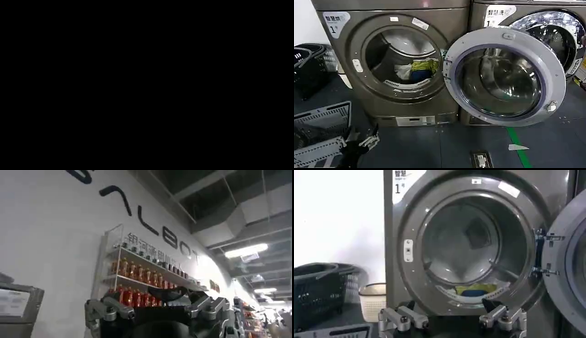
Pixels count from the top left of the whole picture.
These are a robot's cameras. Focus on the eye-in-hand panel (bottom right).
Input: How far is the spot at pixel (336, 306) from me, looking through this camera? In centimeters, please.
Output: Approximately 45.4 cm.
